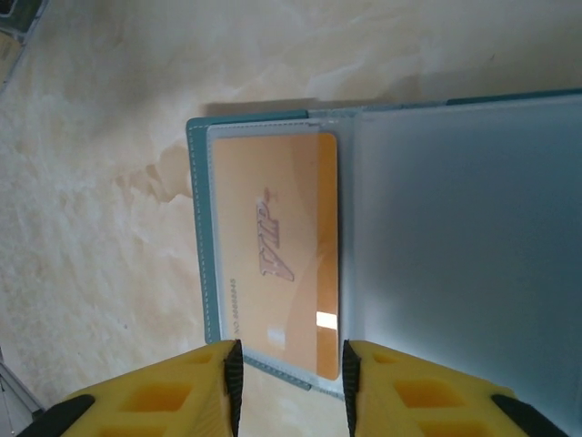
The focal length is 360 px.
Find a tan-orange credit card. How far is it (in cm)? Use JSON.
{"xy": [275, 182], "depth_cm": 12.4}
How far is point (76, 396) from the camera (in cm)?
6.4
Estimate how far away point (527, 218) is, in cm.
8.0
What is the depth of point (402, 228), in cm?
10.0
